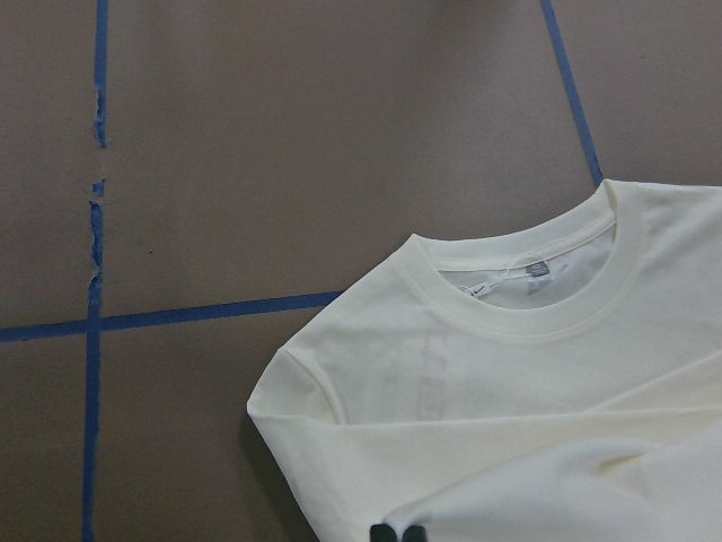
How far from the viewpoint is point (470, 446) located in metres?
0.36

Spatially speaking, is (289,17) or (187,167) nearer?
(187,167)

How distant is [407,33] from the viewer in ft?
1.52

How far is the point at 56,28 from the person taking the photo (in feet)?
1.50

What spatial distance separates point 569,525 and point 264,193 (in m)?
0.30

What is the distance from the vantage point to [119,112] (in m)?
0.43

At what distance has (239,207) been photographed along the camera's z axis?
41.2 centimetres

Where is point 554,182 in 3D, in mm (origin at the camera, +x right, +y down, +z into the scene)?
(157, -74, 427)

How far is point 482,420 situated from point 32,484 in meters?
0.31

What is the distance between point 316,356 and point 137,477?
14.4 centimetres

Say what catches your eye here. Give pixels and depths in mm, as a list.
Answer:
- collar (530, 298): 394 mm

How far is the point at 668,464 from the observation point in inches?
12.25

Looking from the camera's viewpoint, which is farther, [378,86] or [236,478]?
[378,86]

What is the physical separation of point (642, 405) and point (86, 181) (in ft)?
1.48

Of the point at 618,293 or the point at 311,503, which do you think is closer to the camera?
the point at 311,503

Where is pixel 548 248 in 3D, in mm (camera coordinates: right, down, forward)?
(145, -19, 408)

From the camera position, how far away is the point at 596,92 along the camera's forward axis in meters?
0.45

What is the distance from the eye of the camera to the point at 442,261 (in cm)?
40.1
